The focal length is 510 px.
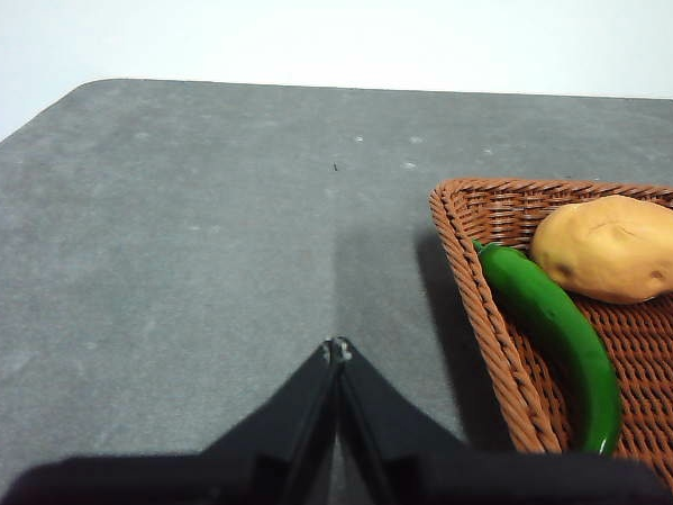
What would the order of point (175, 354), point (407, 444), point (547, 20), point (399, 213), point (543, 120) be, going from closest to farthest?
1. point (407, 444)
2. point (175, 354)
3. point (399, 213)
4. point (543, 120)
5. point (547, 20)

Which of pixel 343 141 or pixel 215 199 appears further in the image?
pixel 343 141

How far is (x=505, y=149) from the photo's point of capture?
0.582 m

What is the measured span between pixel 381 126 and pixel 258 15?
0.245m

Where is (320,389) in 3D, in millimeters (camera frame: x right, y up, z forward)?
(-3, -27, 102)

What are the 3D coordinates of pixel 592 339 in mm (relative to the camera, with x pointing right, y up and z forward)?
(129, -44, 258)

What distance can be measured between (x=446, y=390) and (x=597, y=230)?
0.131 metres

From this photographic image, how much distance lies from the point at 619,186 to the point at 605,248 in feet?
0.276

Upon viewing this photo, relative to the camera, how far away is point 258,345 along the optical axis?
29.9 cm

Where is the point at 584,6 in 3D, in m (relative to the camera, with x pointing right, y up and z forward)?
(0.346, 0.343, 0.714)

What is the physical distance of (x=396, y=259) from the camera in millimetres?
383

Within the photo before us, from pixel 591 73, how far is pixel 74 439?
811 millimetres

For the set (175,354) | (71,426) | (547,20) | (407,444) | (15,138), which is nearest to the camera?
(407,444)

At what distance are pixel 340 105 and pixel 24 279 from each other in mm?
461

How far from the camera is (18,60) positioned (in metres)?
0.712

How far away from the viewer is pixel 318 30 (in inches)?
28.07

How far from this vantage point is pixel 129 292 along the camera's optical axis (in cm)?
33.4

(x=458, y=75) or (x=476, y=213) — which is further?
(x=458, y=75)

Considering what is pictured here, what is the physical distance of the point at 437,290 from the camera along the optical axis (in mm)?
352

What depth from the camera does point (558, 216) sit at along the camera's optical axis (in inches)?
12.69

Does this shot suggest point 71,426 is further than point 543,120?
No

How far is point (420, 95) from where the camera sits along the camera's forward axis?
74.6 centimetres

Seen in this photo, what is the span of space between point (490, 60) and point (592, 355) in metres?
0.606
